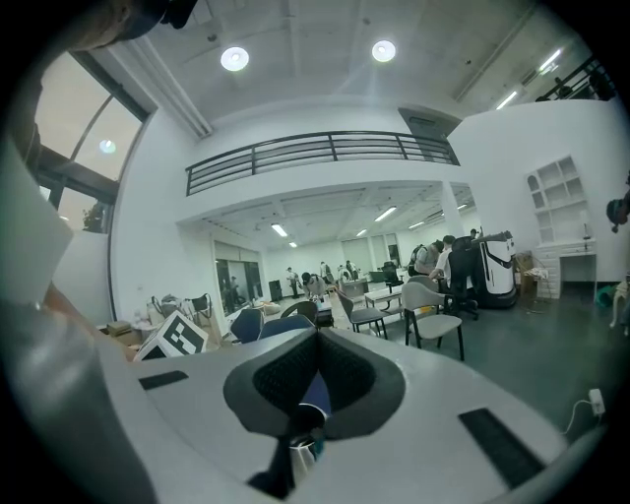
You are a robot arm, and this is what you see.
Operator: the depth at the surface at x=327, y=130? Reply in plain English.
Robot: Maybe 9.3 feet.
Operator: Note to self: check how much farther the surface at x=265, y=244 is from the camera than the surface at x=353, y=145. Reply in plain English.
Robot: It's 13.9 feet deeper.
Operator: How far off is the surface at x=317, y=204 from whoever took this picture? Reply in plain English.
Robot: Around 12.0 feet.
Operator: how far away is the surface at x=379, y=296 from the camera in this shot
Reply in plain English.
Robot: Looks like 7.9 feet.
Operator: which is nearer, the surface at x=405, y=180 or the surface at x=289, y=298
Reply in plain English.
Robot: The surface at x=405, y=180 is the nearer one.
